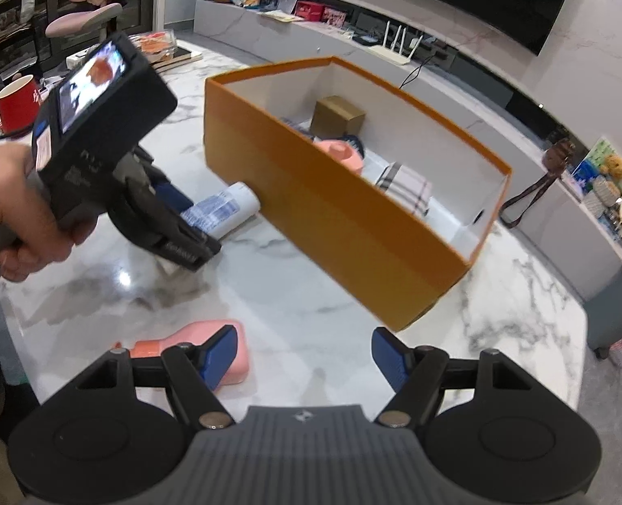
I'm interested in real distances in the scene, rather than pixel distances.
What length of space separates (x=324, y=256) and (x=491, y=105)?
1.452 metres

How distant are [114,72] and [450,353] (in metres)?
0.337

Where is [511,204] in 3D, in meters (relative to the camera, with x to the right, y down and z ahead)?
(0.872, -0.212, 1.113)

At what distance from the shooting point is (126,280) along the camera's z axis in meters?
0.238

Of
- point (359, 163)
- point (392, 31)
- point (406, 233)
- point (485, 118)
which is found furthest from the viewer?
point (392, 31)

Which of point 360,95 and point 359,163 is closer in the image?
point 359,163

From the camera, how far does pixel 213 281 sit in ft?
0.851

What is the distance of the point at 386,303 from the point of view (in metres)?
0.254

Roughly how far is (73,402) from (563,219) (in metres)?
1.453

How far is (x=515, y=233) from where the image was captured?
1114 millimetres

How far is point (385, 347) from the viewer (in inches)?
4.38

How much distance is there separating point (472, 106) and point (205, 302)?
1342 mm

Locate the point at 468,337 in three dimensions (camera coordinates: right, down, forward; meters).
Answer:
(0.167, 0.089, 0.282)

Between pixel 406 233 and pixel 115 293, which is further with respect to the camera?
pixel 115 293

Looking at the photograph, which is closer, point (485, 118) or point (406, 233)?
point (406, 233)

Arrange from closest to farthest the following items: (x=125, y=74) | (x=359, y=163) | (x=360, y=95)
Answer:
1. (x=125, y=74)
2. (x=359, y=163)
3. (x=360, y=95)

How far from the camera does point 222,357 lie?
109 millimetres

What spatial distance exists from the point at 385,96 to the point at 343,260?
242 mm

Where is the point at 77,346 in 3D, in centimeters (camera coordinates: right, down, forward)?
(-19.6, 7.8, 19.1)

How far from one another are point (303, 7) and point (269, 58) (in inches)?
15.55

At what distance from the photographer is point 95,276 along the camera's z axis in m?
0.231

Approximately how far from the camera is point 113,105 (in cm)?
10.2

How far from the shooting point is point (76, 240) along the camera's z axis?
5.87 inches
